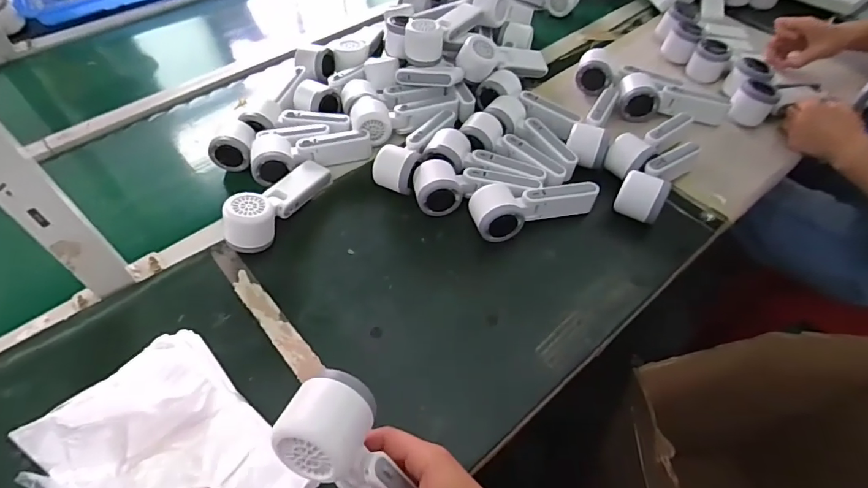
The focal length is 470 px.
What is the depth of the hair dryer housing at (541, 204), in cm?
61.6
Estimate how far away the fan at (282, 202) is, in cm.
61.4
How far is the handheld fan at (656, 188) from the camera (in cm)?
63.9
